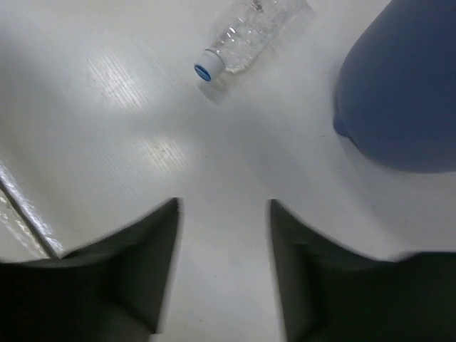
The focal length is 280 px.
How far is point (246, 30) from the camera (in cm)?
37.8
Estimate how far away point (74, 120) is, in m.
0.322
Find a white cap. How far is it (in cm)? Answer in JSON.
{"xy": [209, 65], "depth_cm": 32.5}
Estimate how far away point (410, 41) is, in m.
0.229
